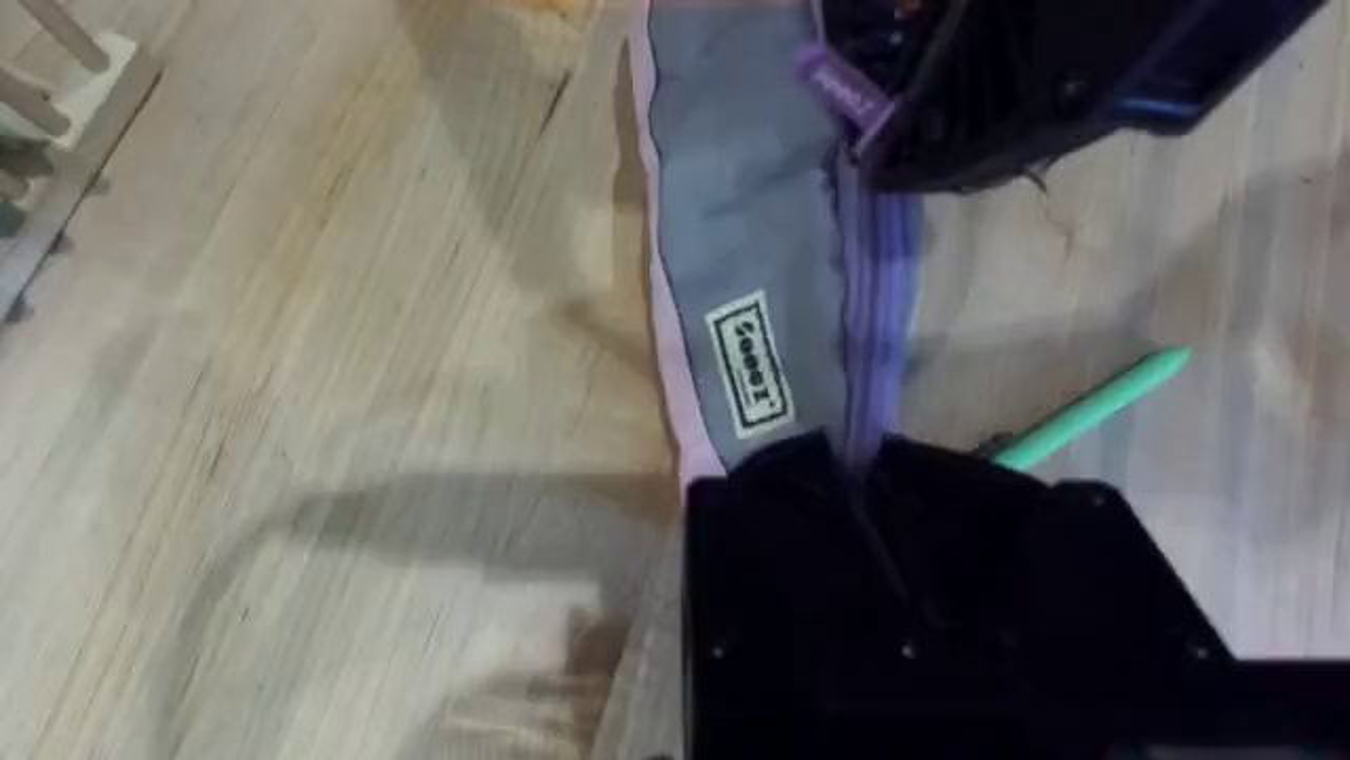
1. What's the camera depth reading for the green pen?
Roughly 28.2 cm.
